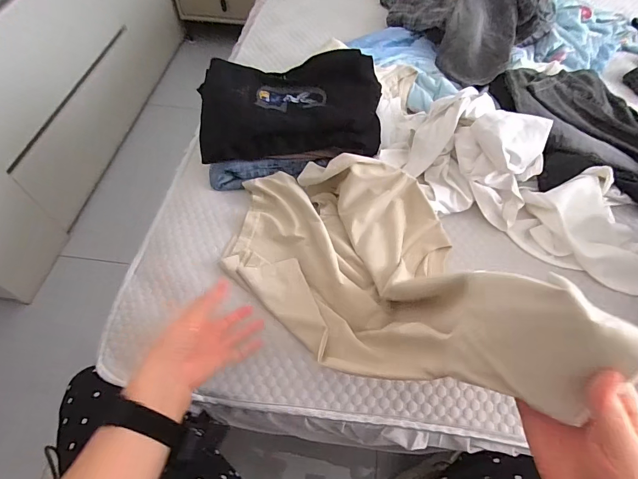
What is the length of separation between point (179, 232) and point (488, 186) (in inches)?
21.58

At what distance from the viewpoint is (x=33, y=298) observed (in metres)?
1.192

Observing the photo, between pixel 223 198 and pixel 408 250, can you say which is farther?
pixel 223 198

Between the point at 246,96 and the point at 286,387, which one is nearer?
the point at 286,387

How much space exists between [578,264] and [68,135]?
4.689ft

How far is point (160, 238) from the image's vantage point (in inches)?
24.96

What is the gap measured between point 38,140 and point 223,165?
2.526 feet

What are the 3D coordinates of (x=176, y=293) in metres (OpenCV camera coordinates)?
(-0.226, 0.085, 0.577)

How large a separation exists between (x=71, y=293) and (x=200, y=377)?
46.81 inches

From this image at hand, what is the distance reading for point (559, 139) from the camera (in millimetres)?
673

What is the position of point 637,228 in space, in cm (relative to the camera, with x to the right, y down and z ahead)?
(58.7, -2.0, 67.0)

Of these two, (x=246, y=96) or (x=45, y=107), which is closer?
(x=246, y=96)

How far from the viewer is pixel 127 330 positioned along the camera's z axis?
0.563 metres

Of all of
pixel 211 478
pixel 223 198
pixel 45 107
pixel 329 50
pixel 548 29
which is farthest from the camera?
pixel 45 107

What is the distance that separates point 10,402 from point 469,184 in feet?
5.278

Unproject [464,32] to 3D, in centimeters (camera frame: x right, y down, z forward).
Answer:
(35.4, -50.2, 88.3)

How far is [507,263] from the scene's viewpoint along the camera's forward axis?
60.7 centimetres

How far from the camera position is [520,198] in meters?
0.633

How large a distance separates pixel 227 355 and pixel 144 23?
62.87 inches

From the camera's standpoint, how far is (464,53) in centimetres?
87.2

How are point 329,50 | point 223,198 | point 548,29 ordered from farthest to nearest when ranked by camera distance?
point 548,29 > point 329,50 > point 223,198

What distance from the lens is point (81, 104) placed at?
1223 mm

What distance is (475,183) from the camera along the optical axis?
0.631 meters
